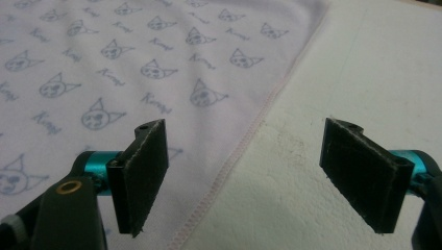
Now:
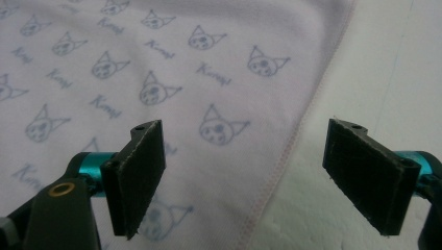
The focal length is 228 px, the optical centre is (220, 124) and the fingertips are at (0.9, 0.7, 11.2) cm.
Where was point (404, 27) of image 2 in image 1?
[360, 23]
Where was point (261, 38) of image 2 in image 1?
[269, 18]
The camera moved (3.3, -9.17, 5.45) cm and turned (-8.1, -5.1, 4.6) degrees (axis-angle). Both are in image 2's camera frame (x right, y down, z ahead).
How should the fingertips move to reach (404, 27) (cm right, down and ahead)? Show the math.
Match in image 1: (360, 23)
Lens distortion: small
Corrected for the turn = (360, 23) rotated by (8.1, 5.1, -4.6) degrees = (392, -41)
Parallax in y = -41 − 27 = -68 px
Pixels from centre = -41 − 124 = -165 px
Depth = (focal length × move down − pixels from centre × move ahead) ÷ parallax = (228 × (-9.17) − (-165) × 5.45) ÷ (-68) = (-2090.76 − (-899.25)) ÷ (-68) = -1191.51 ÷ (-68) = 17.5 cm
Right of the camera ≈ 14.3 cm
Down from the camera ≈ -7.6 cm
Offset = (right, down, depth) − fingertips = (14.3, -7.6, 17.5) − (0.9, 0.7, 11.2) = (13.4, -8.3, 6.3) cm
Between the fingers? no
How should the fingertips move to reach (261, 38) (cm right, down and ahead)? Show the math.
Match in image 1: (269, 18)
Lens distortion: small
Corrected for the turn = (269, 18) rotated by (8.1, 5.1, -4.6) degrees = (285, -32)
Parallax in y = -32 − 38 = -70 px
Pixels from centre = -32 − 124 = -156 px
Depth = (focal length × move down − pixels from centre × move ahead) ÷ parallax = (228 × (-9.17) − (-156) × 5.45) ÷ (-70) = (-2090.76 − (-850.2)) ÷ (-70) = -1240.56 ÷ (-70) = 17.7 cm
Right of the camera = (x − centre x) × depth ÷ focal length = (261 − 220) × 17.7 ÷ 228 = 3.2 cm
Down from the camera = (y − centre y) × depth ÷ focal length = (38 − 124) × 17.7 ÷ 228 = -6.7 cm
Offset = (right, down, depth) − fingertips = (3.2, -6.7, 17.7) − (0.9, 0.7, 11.2) = (2.3, -7.4, 6.5) cm
Between the fingers? no
